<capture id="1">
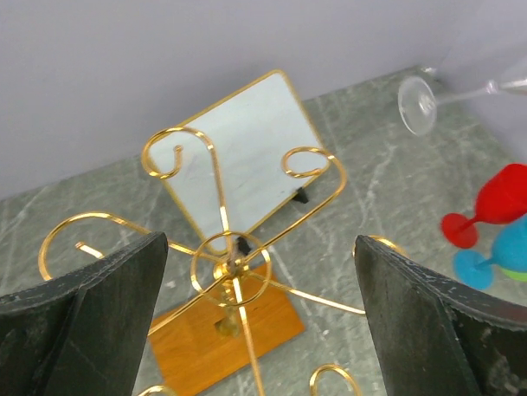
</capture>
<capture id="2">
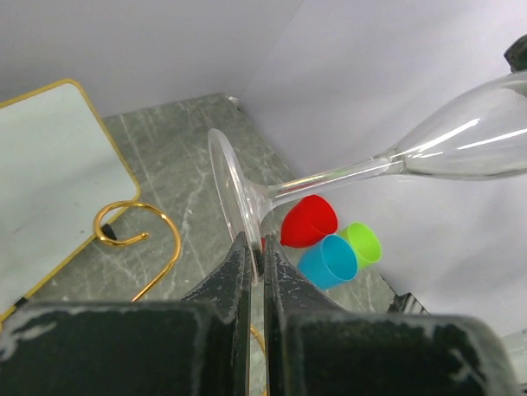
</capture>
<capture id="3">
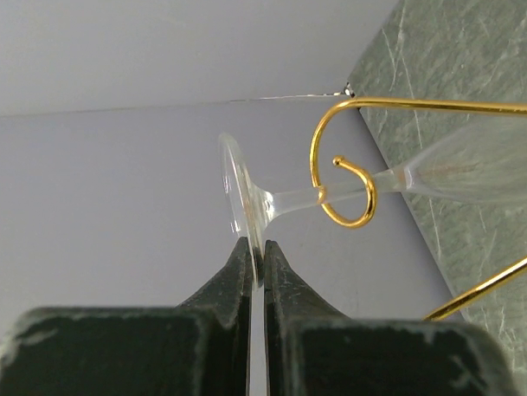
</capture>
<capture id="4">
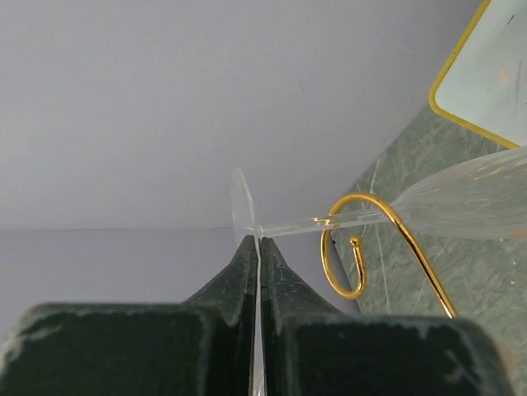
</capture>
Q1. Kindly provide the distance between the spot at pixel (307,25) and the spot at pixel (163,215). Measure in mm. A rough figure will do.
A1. Around 369 mm, point to point.

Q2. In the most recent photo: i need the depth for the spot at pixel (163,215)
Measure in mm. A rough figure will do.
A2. I'd say 574 mm.

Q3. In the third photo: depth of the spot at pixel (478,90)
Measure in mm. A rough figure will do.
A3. I'd estimate 424 mm.

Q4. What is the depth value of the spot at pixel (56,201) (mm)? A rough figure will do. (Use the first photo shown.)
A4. Roughly 599 mm from the viewpoint.

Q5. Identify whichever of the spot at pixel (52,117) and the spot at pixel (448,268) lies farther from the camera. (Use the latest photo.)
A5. the spot at pixel (448,268)

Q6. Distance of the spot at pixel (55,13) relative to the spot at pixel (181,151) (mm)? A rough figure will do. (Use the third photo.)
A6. Approximately 225 mm.

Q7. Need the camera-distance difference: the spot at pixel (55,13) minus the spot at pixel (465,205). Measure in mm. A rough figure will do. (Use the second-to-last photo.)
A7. Something like -90 mm.

